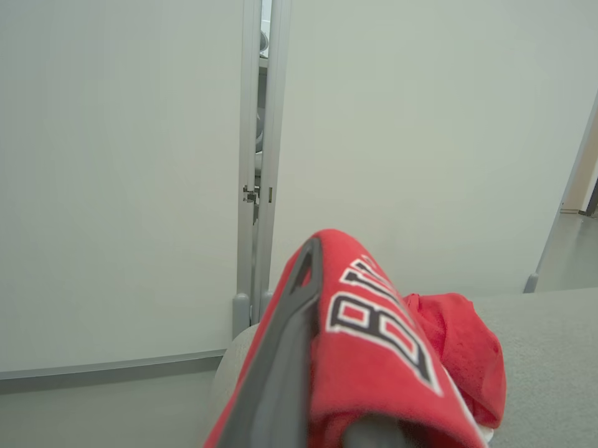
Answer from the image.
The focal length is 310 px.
Find the depth of the point at [443, 314]. I need it in cm. No need to be exact. Reply in plain English.
=> The camera is 25 cm from the point at [443, 314].
Depth order question: does the point at [235, 98] come after the point at [492, 246] going away from the camera? True or false?
=> False.
is the point at [52, 80] more distant from the lens than the point at [344, 224]
True or false?
=> False.
Let me check the distance from the point at [492, 246] to the point at [443, 314]. I need it in cm. No need to be exact. Reply in plain English.
=> That's roughly 75 cm.
Find the depth of the point at [462, 189]. I need it in cm. No need to be exact. Reply in plain English.
=> 77 cm.
what's the real distance the point at [344, 224] to the point at [170, 277]
I need it in cm. No need to be exact. Reply in plain English.
=> ~40 cm
What's the 3D distance the point at [462, 189] to the point at [52, 80] (cm)? No need to be exact. Reply in plain English.
=> It's about 88 cm.
does the camera sit more than 100 cm from the point at [170, 277]
True or false?
=> False.
